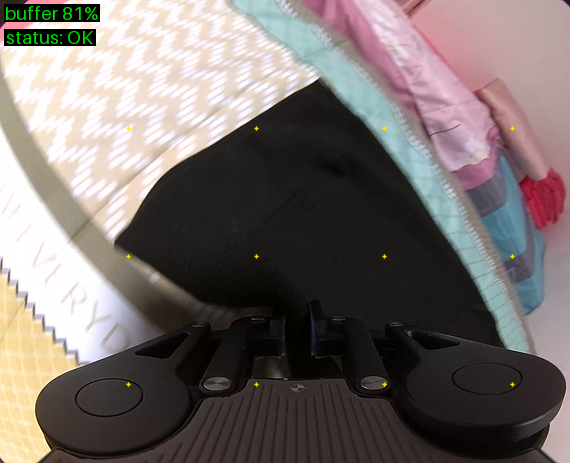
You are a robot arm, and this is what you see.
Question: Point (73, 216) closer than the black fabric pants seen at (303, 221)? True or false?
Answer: true

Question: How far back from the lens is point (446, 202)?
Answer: 34.6 centimeters

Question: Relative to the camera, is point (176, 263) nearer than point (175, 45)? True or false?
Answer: true

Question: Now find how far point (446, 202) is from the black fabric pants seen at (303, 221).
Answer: 26.1 centimeters

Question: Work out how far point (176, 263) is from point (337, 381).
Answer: 12.2 centimeters

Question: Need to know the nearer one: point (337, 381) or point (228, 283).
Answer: point (337, 381)

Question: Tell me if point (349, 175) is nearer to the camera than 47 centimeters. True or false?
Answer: true

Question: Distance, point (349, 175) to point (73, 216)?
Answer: 22.8 centimeters

